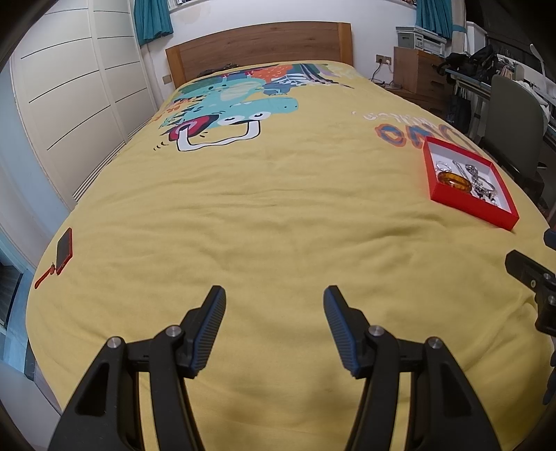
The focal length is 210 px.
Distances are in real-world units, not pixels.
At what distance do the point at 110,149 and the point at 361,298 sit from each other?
4.975ft

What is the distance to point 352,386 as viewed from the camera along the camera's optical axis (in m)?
0.144

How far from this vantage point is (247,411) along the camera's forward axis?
143 mm

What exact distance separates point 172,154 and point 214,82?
41.69 inches

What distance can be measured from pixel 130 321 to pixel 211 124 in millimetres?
583

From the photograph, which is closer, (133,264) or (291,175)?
(133,264)

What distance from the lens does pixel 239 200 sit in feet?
1.071

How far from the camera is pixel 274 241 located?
0.268m

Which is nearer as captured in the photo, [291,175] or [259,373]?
[259,373]

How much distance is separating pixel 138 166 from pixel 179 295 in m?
0.478

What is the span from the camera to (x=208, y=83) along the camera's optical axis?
114.3 cm

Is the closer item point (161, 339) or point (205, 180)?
point (161, 339)

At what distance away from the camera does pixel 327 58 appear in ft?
4.228

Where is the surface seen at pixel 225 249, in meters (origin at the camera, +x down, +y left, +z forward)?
(0.021, 0.065, 0.272)

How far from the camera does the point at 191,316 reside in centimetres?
8.5

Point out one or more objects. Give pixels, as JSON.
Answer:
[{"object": "wooden headboard", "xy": [260, 48]}, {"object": "amber bangle", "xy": [452, 180]}, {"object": "red phone", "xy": [64, 249]}]

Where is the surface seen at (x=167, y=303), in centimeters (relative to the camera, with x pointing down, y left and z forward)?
(8.7, 13.4, 23.0)

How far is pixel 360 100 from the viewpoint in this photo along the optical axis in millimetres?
656
